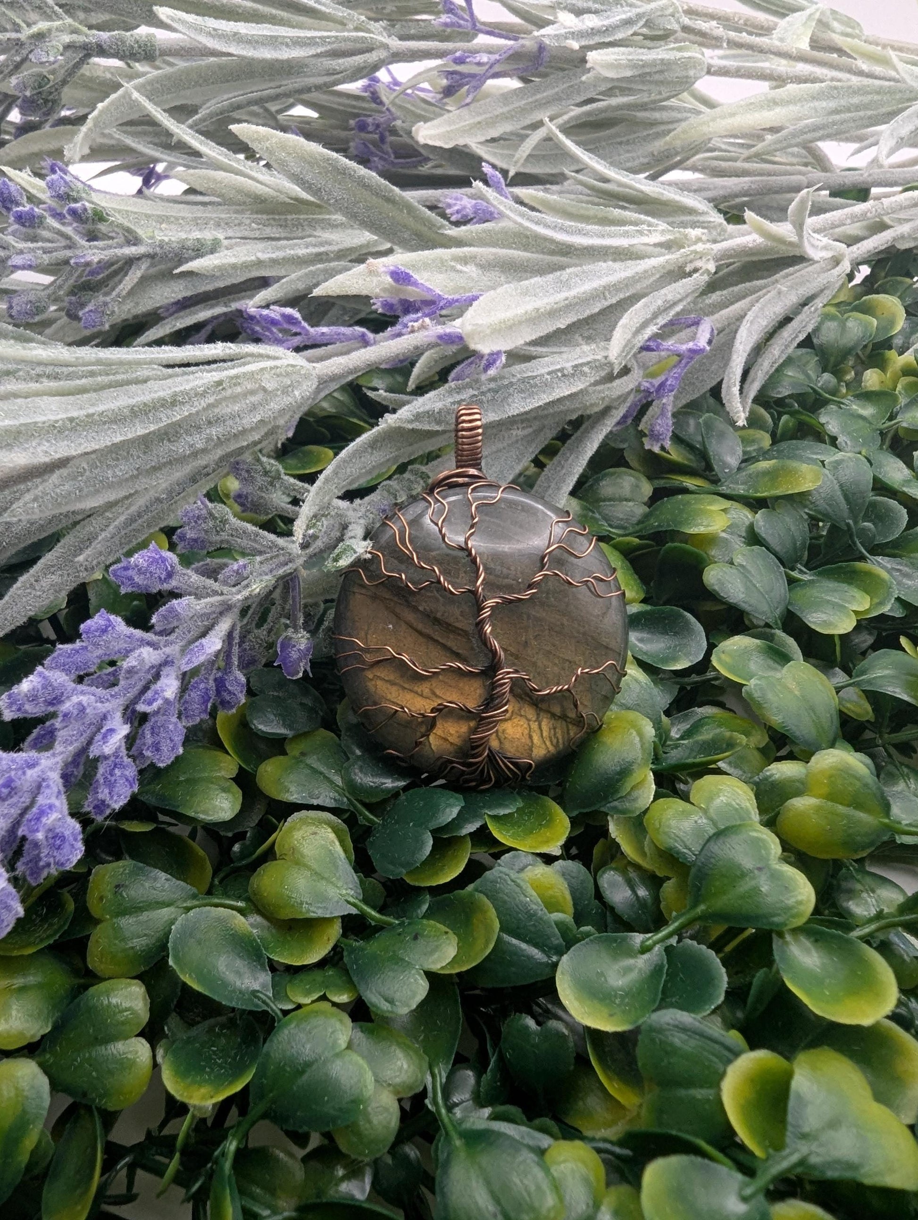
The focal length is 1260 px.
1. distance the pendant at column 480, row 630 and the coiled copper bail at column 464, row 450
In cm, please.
2.7
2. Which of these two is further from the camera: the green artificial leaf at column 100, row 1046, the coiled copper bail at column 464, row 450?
coiled copper bail
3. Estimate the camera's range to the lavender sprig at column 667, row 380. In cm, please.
19.6
